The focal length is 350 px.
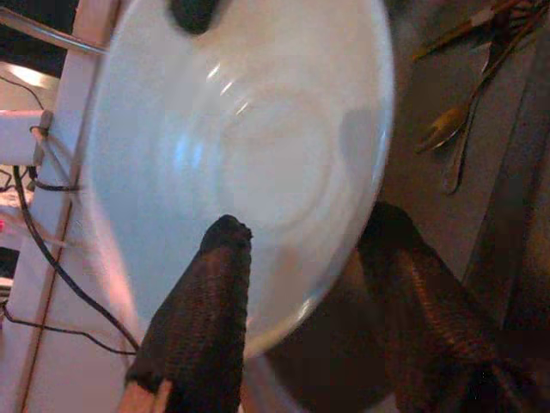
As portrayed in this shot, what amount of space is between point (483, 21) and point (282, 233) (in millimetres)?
365

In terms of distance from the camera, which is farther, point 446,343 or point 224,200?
point 224,200

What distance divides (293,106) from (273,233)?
0.056 meters

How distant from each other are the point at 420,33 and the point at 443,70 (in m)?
0.080

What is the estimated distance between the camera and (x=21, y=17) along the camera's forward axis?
37.9 centimetres

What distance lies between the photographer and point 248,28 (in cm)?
15.0

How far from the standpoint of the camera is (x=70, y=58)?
430 millimetres

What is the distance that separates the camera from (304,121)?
0.147 metres

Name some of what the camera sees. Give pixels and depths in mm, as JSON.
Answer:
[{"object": "plate", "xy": [241, 155], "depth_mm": 174}]

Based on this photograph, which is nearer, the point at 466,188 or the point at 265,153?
the point at 265,153

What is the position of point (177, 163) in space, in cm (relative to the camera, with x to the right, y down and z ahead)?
(-5.3, -2.6, 18.7)

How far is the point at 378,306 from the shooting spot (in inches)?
2.91

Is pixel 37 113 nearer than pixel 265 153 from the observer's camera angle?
No

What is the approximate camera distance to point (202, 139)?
18.4 centimetres

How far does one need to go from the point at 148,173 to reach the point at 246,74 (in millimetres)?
73

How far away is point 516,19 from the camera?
1.100 ft

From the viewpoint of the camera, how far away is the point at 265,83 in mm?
159

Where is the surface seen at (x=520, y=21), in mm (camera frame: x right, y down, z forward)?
(236, -184, 332)
